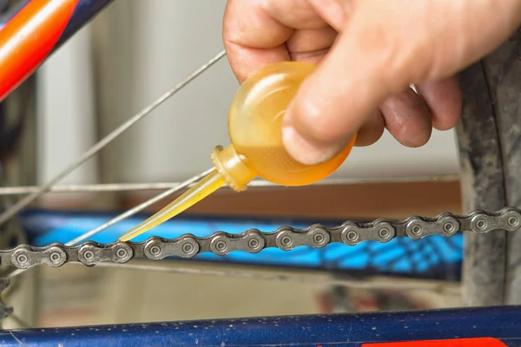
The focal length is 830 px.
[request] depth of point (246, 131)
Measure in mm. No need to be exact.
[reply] 288
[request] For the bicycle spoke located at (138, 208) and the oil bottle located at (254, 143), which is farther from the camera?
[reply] bicycle spoke
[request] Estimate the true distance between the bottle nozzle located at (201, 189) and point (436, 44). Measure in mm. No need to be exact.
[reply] 100
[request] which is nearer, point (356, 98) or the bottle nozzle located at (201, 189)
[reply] point (356, 98)
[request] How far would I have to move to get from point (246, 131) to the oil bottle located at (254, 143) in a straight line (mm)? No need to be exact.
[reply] 5
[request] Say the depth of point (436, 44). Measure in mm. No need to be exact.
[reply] 254
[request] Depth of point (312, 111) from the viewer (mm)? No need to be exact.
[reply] 259
